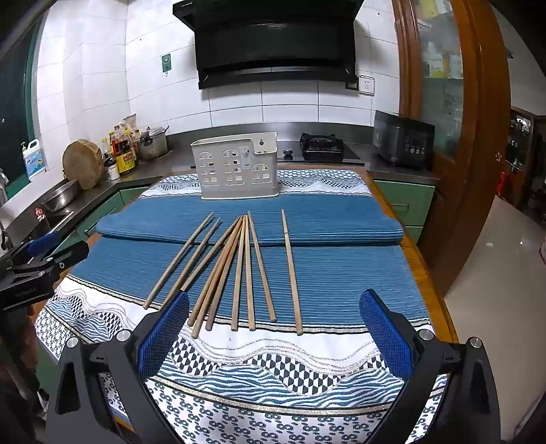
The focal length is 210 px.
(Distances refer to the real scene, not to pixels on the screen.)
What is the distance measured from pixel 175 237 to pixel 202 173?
175 millimetres

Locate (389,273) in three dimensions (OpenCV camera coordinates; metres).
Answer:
(0.177, 0.062, 0.276)

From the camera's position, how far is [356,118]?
3.429ft

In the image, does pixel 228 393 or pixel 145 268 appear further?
pixel 145 268

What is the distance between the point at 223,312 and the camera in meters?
0.247

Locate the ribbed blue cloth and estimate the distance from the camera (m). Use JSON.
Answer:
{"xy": [341, 266], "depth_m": 0.299}

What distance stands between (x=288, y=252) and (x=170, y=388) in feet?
0.801

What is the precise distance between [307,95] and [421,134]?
0.674m

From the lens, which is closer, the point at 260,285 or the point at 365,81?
the point at 260,285

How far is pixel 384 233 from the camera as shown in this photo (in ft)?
1.049

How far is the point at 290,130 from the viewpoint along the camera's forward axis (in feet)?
3.700

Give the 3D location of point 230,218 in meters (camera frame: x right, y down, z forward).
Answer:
(-0.084, -0.029, 0.420)

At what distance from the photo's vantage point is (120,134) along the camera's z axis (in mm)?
877

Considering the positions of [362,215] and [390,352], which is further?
[362,215]

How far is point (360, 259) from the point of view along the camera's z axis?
0.309 meters

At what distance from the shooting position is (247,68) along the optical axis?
90.1 cm

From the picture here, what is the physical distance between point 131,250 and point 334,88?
1.234 m

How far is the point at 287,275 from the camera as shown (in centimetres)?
29.4

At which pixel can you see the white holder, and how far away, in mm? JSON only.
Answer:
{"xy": [235, 167], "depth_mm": 444}
